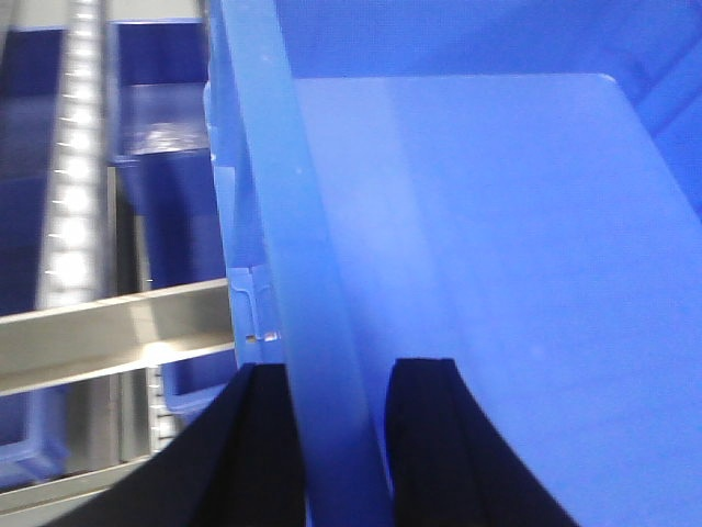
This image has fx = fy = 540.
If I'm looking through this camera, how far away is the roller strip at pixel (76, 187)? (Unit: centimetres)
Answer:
Around 44.4 centimetres
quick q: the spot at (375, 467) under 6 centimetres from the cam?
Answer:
No
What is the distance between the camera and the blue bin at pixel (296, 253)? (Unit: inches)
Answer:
Around 3.8 inches
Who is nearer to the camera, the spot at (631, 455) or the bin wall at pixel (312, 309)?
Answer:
The bin wall at pixel (312, 309)
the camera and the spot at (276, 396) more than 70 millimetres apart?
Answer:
Yes
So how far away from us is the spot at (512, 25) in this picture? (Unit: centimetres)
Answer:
Around 35.2 centimetres
